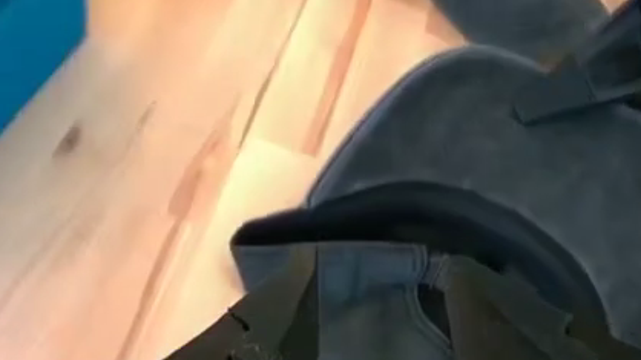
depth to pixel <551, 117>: 0.237 m
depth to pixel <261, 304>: 0.079 m
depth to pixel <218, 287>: 0.256 m
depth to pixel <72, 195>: 0.259 m
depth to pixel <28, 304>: 0.233 m
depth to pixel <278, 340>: 0.066 m
